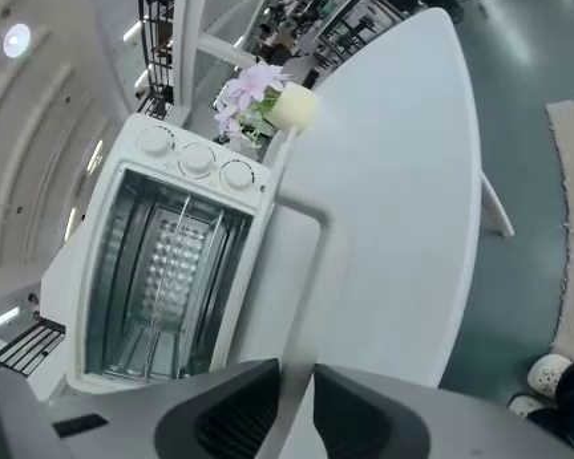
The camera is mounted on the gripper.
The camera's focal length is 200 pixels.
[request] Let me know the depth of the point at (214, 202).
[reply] 306 millimeters
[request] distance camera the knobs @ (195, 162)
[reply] 271 millimeters
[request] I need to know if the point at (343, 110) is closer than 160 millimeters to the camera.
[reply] no
